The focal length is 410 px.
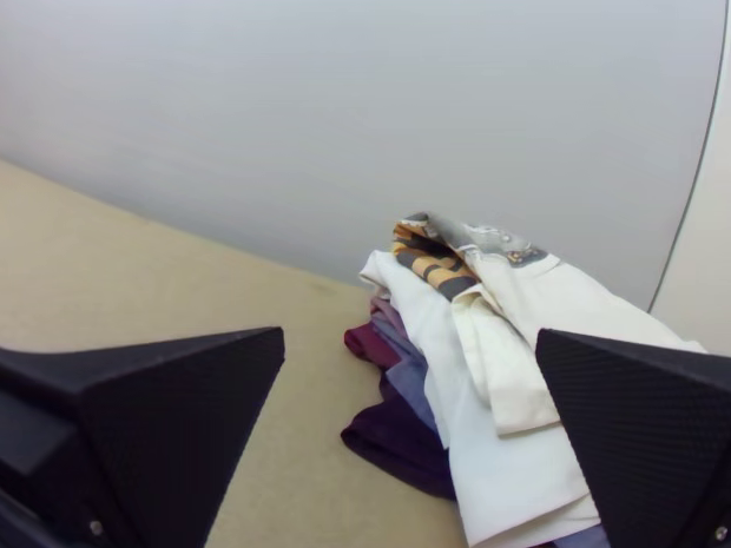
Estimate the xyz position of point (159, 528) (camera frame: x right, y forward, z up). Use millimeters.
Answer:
(-39, 56, -47)

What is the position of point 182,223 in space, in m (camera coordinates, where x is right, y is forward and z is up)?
(-0.303, 0.615, 0.076)

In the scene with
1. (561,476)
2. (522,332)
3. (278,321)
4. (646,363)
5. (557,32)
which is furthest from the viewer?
(557,32)

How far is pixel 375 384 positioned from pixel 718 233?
680 millimetres

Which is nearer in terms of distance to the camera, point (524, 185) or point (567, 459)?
point (567, 459)

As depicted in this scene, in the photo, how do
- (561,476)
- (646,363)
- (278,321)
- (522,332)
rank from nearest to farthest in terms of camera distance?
(646,363) → (561,476) → (522,332) → (278,321)

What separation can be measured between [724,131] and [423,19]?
60.5cm

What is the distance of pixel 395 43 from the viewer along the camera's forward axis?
51.7cm

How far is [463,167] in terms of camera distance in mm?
576

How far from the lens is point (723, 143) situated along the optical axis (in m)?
0.51

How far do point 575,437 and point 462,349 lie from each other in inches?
7.02

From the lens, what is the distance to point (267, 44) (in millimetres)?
523

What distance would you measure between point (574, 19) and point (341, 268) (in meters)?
0.56

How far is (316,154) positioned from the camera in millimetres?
576

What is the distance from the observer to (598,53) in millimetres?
503

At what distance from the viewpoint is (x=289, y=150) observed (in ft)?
1.89

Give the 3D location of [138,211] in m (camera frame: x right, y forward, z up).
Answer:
(-0.392, 0.611, 0.096)

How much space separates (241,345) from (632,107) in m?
0.71

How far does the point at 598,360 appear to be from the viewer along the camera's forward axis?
0.07 meters

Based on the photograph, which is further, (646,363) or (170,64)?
(170,64)

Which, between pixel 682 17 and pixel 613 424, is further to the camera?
pixel 682 17

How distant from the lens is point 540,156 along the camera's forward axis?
0.57 metres

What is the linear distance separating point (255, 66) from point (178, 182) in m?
0.22
